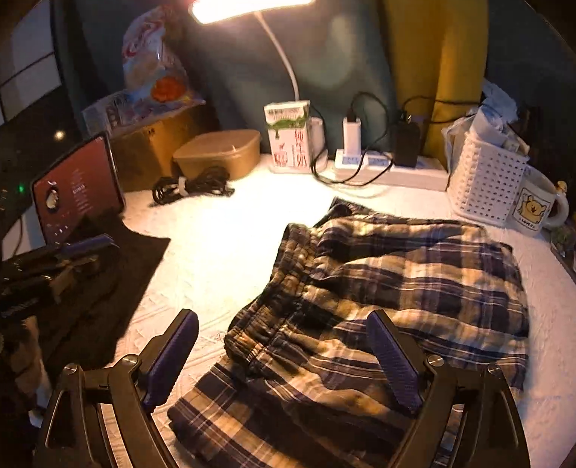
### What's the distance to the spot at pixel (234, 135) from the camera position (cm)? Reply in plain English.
The spot at pixel (234, 135) sits about 41.4 centimeters away.

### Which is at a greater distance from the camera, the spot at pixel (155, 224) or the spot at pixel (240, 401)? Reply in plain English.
Looks like the spot at pixel (155, 224).

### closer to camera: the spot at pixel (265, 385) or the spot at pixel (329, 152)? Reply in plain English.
The spot at pixel (265, 385) is closer to the camera.

